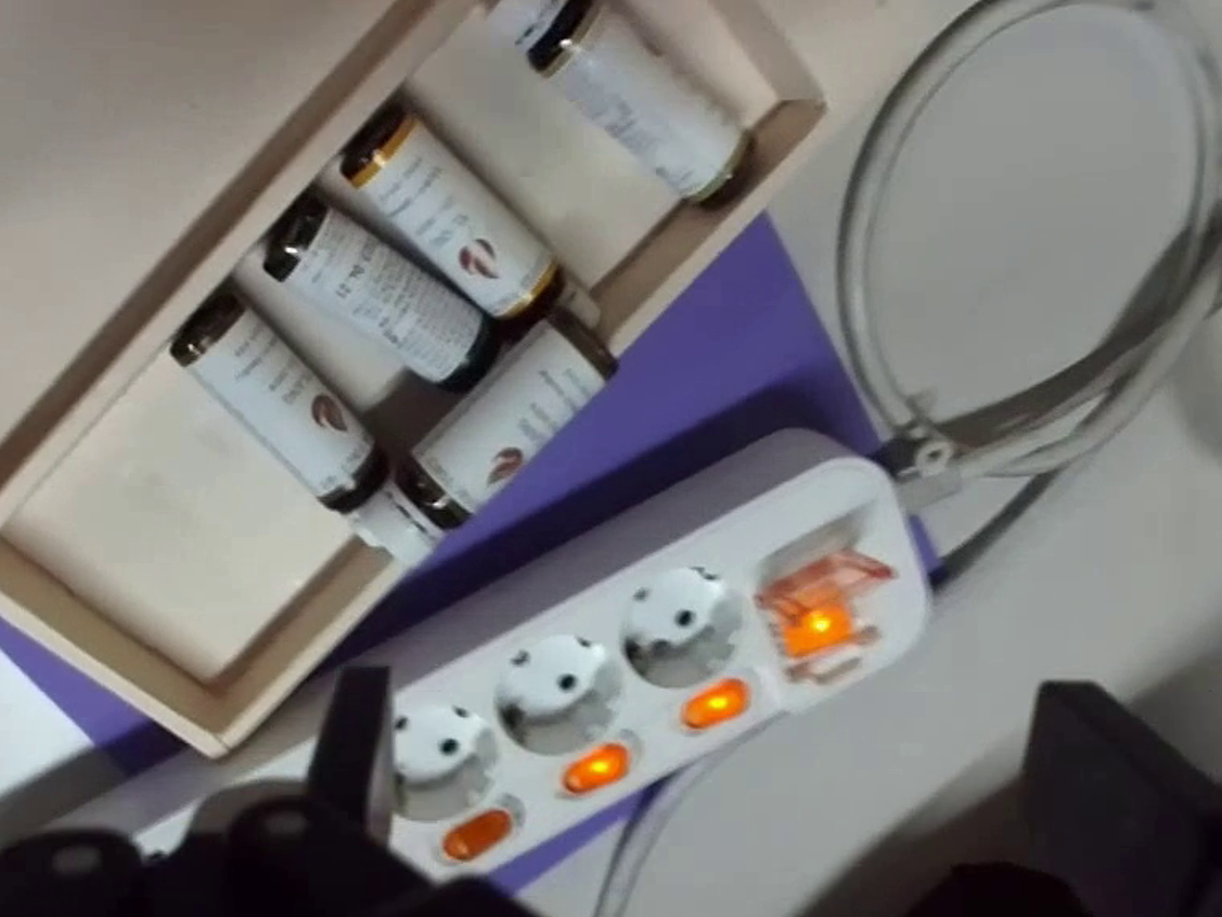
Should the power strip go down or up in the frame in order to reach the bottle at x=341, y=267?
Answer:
up
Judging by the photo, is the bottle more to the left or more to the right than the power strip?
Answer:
left
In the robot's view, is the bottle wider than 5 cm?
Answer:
nope
